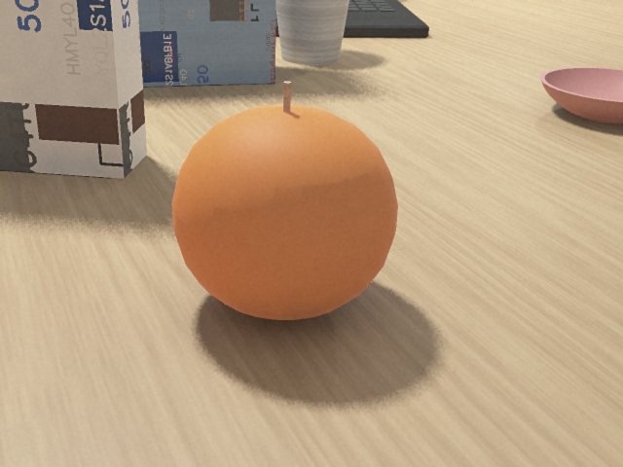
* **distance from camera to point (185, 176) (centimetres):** 26.8
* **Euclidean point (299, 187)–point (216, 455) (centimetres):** 8.4
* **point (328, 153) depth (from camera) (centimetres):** 25.5
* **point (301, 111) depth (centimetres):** 27.2
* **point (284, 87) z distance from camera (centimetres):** 26.7
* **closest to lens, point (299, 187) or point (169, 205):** point (299, 187)
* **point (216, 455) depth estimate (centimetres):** 22.3
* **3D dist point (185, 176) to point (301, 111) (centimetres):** 4.5
